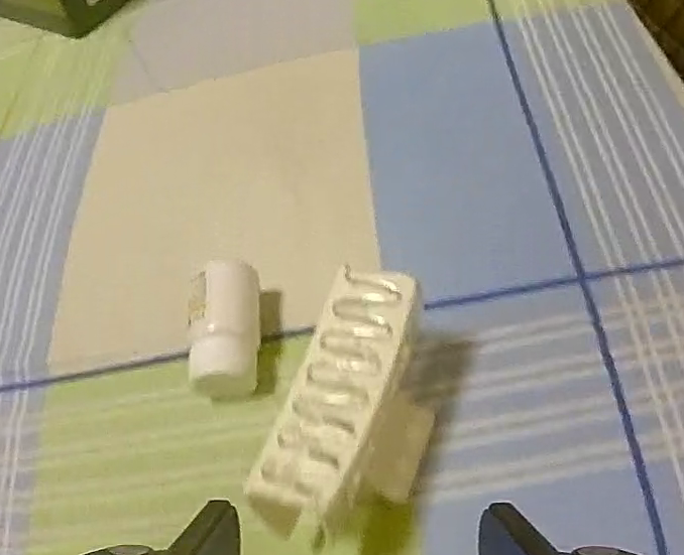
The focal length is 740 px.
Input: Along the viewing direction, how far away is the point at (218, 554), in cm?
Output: around 11.6 cm
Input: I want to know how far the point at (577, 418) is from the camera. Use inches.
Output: around 9.8 in
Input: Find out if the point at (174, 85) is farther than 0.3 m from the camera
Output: yes
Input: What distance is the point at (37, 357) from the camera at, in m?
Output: around 0.315 m
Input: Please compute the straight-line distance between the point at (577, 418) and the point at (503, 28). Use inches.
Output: around 8.9 in
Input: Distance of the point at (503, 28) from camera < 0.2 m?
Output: no
